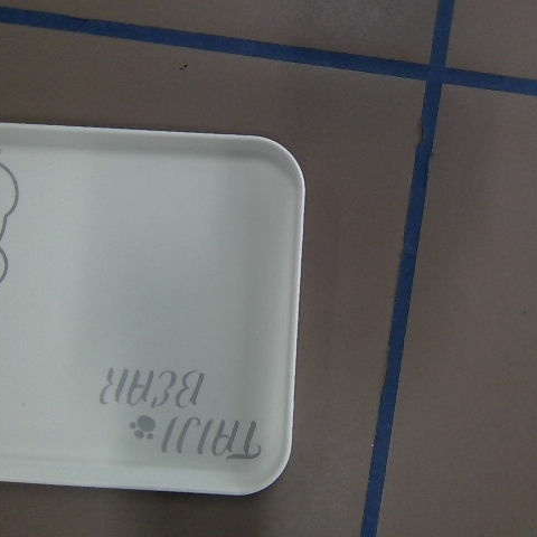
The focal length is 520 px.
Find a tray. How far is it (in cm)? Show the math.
Position in the image: (129, 257)
Edges: (113, 486), (132, 130)
Apparent size = √((132 - 113)² + (486 - 130)²) = 357 px
True size ≈ 22.8 cm
Depth = focal length × true size / apparent size = 520 × 22.8 / 357 = 33.2 cm
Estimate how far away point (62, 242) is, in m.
0.332
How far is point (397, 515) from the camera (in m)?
0.337
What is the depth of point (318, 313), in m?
0.334
